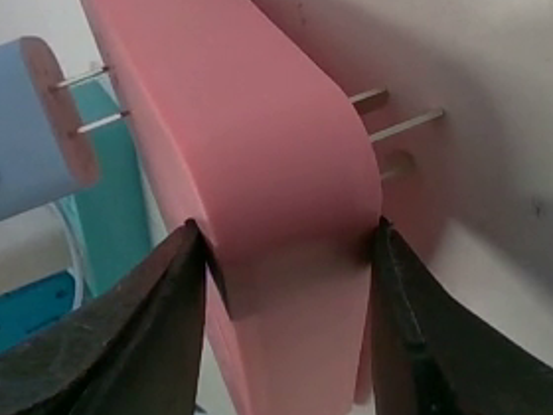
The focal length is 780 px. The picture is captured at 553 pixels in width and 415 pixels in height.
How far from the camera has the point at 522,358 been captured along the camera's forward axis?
86 mm

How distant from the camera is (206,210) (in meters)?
0.126

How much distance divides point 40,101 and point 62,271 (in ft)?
0.755

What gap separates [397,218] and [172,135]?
0.063m

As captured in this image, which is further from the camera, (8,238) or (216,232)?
(8,238)

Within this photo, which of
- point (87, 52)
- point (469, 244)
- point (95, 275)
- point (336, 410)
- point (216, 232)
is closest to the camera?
point (216, 232)

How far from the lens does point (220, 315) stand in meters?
0.163

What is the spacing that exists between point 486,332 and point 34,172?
0.135 metres

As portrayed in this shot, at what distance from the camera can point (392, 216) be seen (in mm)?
175

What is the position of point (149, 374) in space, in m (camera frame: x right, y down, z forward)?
(-0.016, 0.021, 0.099)

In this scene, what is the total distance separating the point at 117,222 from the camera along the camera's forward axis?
372mm

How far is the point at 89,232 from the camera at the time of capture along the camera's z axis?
36.8 centimetres

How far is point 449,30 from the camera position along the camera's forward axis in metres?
0.134

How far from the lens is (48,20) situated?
40.9cm

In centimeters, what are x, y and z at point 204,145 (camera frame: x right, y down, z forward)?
(-1.2, -1.0, 12.8)

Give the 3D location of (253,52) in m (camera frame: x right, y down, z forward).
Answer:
(-0.004, -0.030, 0.147)

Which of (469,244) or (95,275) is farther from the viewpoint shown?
(95,275)

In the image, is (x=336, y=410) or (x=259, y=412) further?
(x=336, y=410)

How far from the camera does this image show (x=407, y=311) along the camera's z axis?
0.102m

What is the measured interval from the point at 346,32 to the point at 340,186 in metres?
0.047

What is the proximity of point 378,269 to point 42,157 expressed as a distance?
0.104 metres

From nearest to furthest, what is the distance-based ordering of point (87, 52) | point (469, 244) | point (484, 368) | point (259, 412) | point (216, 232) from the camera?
point (484, 368) → point (216, 232) → point (469, 244) → point (259, 412) → point (87, 52)
